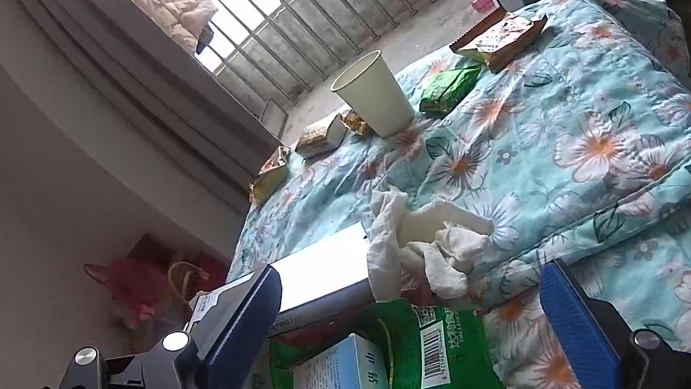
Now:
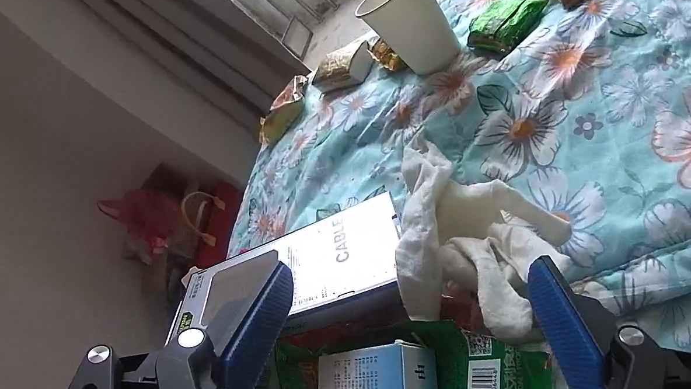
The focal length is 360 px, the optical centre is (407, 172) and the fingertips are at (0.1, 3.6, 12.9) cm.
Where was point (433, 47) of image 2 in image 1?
[393, 114]
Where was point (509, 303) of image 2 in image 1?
[448, 275]
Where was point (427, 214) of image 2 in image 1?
[388, 223]
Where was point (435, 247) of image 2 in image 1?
[394, 246]
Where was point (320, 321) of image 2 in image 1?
[307, 316]
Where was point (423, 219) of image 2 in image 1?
[385, 227]
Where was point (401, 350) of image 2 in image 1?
[354, 341]
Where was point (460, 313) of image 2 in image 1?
[416, 298]
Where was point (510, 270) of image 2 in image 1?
[452, 259]
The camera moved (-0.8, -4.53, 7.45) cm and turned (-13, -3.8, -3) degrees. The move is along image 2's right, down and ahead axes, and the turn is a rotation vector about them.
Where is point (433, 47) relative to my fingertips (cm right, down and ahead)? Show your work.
Same point in image 1: (393, 114)
Lens distortion: too large to triangulate
Depth by eye ≈ 30.8 cm
Right of the camera ≈ 2.4 cm
Down from the camera ≈ -11.2 cm
From the fingertips = (right, down, depth) − fingertips = (2.4, -11.2, 30.8) − (0.1, 3.6, 12.9) = (2.3, -14.8, 17.9) cm
Would the fingertips close on that exact spot? no
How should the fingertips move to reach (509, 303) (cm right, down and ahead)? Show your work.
Same point in image 1: (448, 275)
Lens distortion: small
Corrected for the turn = (448, 275) rotated by (13, 3.8, 3) degrees = (467, 194)
Disparity in y = 194 − 303 = -109 px
Pixels from centre = 194 − 172 = 22 px
Depth = (focal length × move down − pixels from centre × move ahead) / disparity = (360 × (-4.53) − 22 × 7.45) / (-109) = (-1630.8 − 163.9) / (-109) = -1794.7 / (-109) = 16.5 cm
Right of the camera ≈ 5.0 cm
Down from the camera ≈ 6.4 cm
From the fingertips = (right, down, depth) − fingertips = (5.0, 6.4, 16.5) − (0.1, 3.6, 12.9) = (4.9, 2.8, 3.6) cm
Would the fingertips close on that exact spot? no
